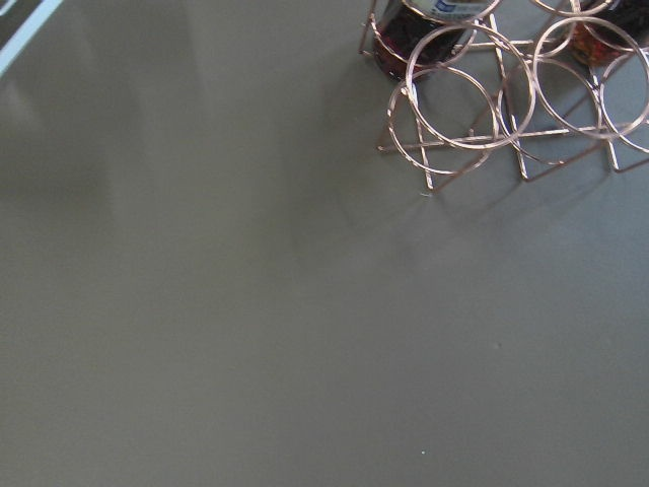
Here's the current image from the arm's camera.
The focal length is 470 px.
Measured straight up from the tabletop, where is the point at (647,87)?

It's 0.0 inches up.

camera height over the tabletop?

It's 15.6 inches up.

